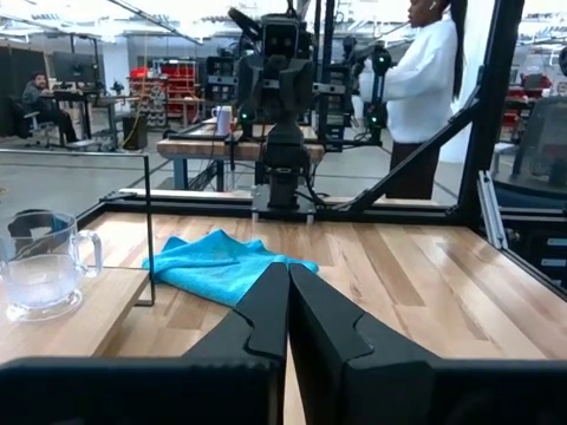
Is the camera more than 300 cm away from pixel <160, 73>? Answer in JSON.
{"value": true}
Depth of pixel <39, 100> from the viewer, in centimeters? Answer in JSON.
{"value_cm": 435.9}
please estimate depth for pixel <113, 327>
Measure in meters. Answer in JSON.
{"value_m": 0.336}
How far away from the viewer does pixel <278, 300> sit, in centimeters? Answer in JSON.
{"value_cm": 8.0}
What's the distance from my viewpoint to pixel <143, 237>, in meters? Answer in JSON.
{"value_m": 0.654}
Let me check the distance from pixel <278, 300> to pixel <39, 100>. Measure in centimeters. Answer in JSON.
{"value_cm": 535.3}
